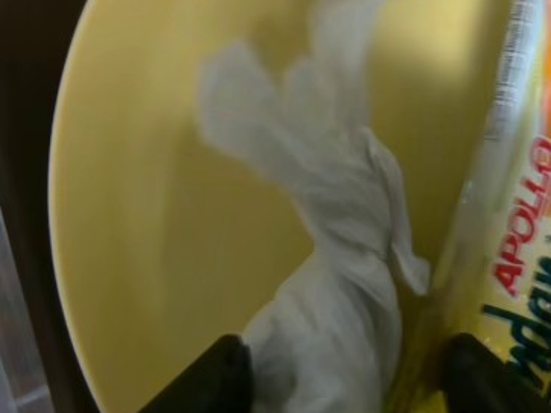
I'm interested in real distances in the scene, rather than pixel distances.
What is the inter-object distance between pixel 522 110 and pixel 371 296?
49 mm

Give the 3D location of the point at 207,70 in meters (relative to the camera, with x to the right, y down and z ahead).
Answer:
(-0.015, -0.031, 0.114)

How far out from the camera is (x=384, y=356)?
92 millimetres

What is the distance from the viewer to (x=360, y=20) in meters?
0.11

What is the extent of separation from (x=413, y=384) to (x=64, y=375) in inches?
3.06

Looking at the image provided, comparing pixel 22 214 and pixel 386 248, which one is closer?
pixel 386 248

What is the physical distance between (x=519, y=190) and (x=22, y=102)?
11.7 centimetres

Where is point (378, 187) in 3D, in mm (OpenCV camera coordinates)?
(21, -4, 100)

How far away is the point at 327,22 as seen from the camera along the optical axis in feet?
0.36

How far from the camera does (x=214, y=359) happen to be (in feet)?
0.27

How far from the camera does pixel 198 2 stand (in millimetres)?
109

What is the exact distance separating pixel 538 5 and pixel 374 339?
7.4 centimetres

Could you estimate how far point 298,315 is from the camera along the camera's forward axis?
0.306ft

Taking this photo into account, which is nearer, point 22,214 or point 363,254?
point 363,254

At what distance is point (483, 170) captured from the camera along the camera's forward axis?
0.10 metres

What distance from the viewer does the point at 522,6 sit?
0.305 ft

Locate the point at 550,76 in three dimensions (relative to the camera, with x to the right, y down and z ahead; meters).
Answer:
(0.056, -0.026, 0.093)

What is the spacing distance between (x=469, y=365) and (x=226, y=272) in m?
0.06

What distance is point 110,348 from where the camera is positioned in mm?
106

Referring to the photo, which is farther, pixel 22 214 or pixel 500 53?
pixel 22 214
